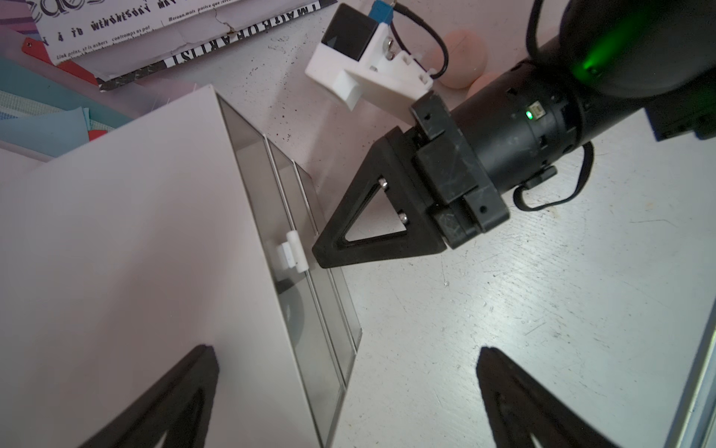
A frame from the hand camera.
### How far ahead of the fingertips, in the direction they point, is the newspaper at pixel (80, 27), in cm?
around 18.6 centimetres

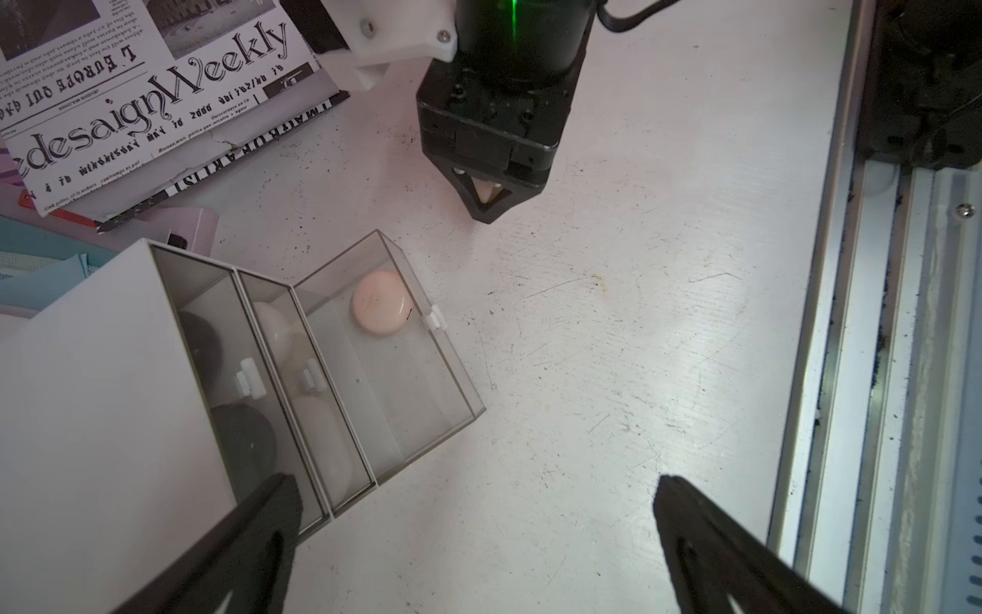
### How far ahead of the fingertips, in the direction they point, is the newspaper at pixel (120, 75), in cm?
around 26.8 centimetres

